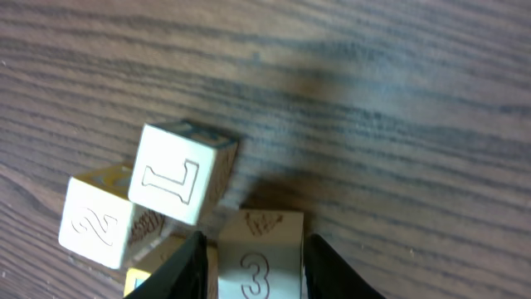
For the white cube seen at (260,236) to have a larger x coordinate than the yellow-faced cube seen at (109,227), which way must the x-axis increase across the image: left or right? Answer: Right
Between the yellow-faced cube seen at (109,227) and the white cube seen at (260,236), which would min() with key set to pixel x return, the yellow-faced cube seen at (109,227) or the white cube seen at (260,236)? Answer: The yellow-faced cube
